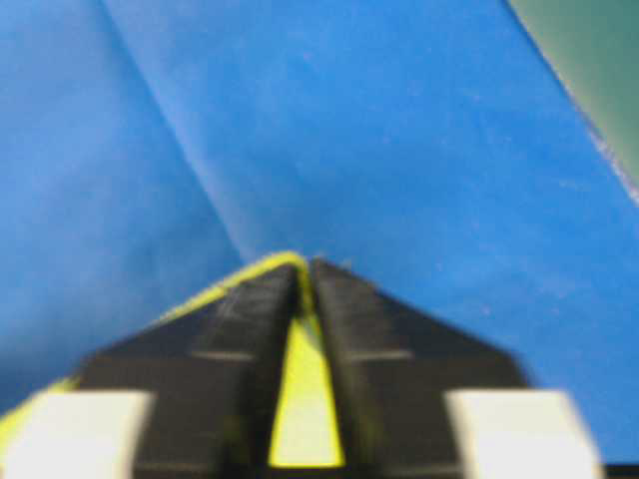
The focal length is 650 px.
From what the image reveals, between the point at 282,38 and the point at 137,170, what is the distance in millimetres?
96

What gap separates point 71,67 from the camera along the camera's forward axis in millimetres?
312

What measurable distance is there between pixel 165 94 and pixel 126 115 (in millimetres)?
21

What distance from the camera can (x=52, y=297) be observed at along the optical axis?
27.9cm

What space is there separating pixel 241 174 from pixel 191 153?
2.6 centimetres

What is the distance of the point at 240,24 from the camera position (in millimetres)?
320

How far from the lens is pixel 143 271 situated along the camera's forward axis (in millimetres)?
283

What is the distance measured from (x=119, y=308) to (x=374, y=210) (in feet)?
0.394

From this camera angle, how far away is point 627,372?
0.273m

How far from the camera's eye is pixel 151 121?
0.998ft

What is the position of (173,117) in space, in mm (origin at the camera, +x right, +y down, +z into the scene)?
(-67, -62, 305)

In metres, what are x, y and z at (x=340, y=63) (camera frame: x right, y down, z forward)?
(0.012, -0.090, 0.314)

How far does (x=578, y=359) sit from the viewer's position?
274 mm

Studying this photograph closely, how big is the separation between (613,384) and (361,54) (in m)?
0.188

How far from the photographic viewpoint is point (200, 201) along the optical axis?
0.293 meters

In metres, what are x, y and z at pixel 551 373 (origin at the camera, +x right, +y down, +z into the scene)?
(0.099, 0.053, 0.273)

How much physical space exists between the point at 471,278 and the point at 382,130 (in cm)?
8.1

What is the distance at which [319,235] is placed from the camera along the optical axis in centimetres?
28.9
